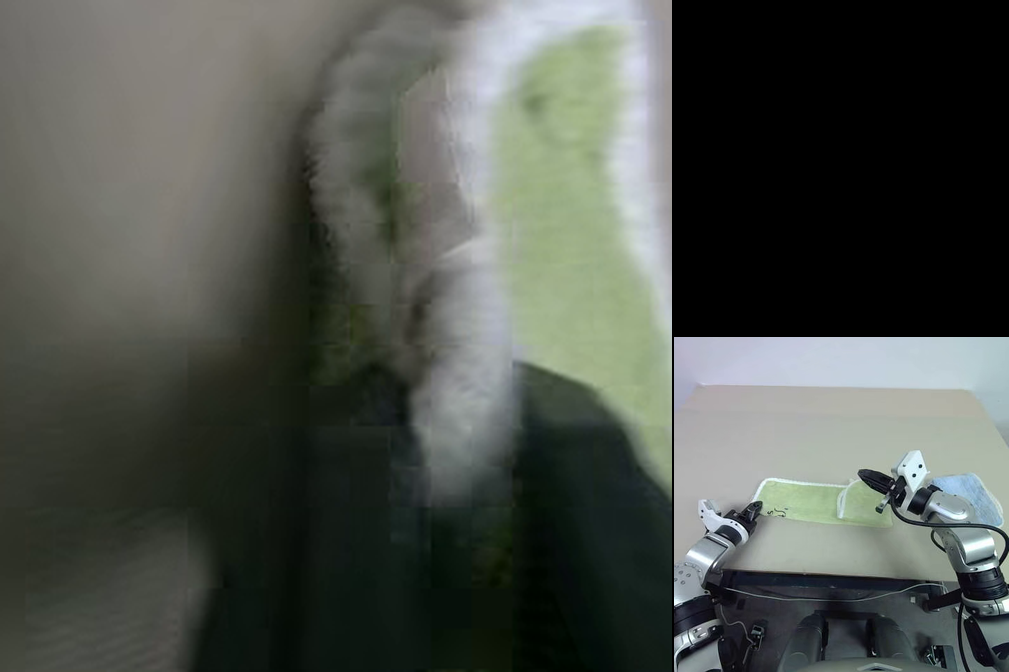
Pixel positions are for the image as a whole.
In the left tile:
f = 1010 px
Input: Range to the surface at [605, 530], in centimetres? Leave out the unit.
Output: 6.7
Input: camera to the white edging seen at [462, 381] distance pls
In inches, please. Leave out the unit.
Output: 3.1
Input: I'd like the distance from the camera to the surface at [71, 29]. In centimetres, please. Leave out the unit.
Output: 8.7
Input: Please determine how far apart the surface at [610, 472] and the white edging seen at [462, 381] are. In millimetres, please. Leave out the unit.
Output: 14
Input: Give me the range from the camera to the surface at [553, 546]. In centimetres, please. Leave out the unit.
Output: 6.7
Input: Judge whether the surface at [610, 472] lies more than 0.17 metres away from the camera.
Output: no
